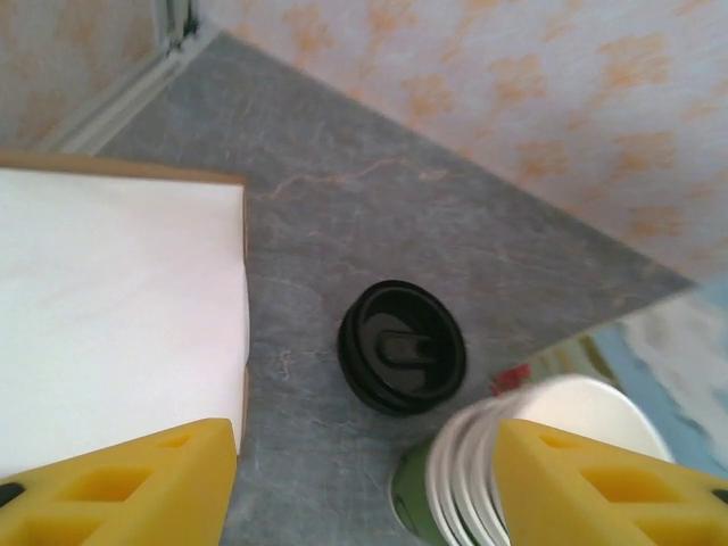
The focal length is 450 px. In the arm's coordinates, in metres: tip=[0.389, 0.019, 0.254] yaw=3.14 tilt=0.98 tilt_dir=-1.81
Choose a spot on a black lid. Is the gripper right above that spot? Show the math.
Black lid: pixel (400, 340)
Going straight down, the gripper lands at: (250, 487)
Error right in the image ≈ 0.089 m
Error up in the image ≈ 0.092 m
Image right, in the arm's axes = (cos(yaw), sin(yaw)) = (cos(3.14), sin(3.14)) = (-1.000, 0.002)
Image up, in the arm's axes = (-sin(yaw), cos(yaw)) = (-0.002, -1.000)
Move = error right × image right + error up × image up = 0.089 × (-1.000, 0.002) + 0.092 × (-0.002, -1.000) = (-0.089, -0.092) m
Target = tip + move = (0.389, 0.019) + (-0.089, -0.092) = (0.300, -0.073) m
Length of the move = √((-0.089)² + (-0.092)²) = 0.128 m
Lined up (within 0.02 m)? 0.128 ≥ 0.02, so no
